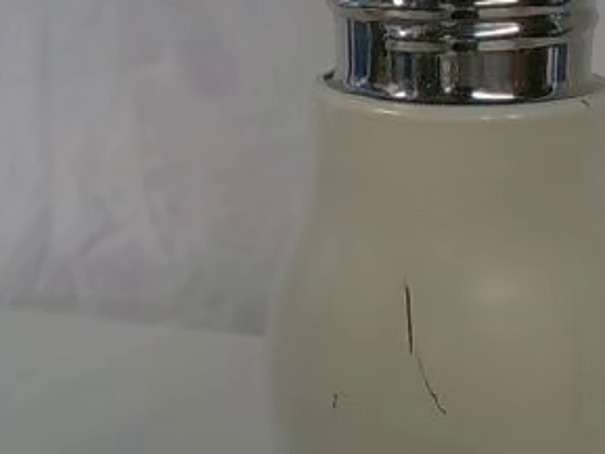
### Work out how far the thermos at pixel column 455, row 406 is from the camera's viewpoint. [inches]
4.7 inches.

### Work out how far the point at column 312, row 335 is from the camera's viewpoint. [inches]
5.2 inches.

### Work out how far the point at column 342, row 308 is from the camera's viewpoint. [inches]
5.0 inches.

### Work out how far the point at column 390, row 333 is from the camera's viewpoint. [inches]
4.8 inches.

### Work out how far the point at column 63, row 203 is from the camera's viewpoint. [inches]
25.3 inches.

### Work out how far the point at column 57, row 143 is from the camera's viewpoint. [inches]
24.6 inches.

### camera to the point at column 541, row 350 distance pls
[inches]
4.7 inches.

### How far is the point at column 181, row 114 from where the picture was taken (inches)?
22.9 inches.

